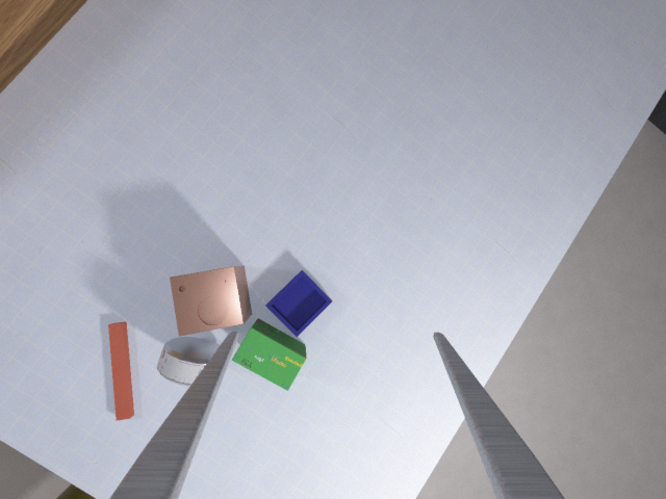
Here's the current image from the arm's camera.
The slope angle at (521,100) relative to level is 0 degrees.
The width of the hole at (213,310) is 3.8 cm.
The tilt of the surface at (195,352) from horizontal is 89 degrees.
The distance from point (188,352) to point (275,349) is 10.8 cm.
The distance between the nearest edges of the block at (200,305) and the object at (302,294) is 2.4 cm.
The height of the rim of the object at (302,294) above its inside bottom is 1.5 cm.
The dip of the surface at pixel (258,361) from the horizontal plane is 0 degrees.
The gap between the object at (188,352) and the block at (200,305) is 1.7 cm.
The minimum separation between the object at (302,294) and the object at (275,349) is 0.8 cm.
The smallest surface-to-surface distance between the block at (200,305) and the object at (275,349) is 1.1 cm.
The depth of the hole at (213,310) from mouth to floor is 0.3 cm.
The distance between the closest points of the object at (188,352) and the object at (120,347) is 6.6 cm.
